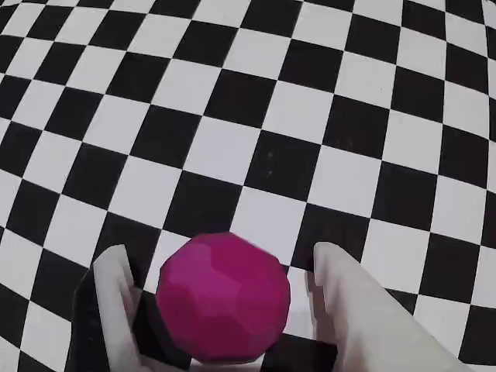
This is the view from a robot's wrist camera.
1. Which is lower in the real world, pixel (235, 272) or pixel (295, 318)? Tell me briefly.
It's pixel (295, 318).
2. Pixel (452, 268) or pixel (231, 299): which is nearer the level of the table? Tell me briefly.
Pixel (452, 268) is lower.
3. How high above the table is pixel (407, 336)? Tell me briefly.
It's 4.5cm up.
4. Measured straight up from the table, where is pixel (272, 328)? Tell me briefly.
Its height is 2.6cm.
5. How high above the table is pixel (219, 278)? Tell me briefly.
It's 3.2cm up.
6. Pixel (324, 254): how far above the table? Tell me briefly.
Its height is 1.5cm.
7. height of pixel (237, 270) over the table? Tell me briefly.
It's 3.1cm up.
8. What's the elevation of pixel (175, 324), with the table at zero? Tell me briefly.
Its height is 2.8cm.
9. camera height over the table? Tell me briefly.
The camera is at 12.5cm.
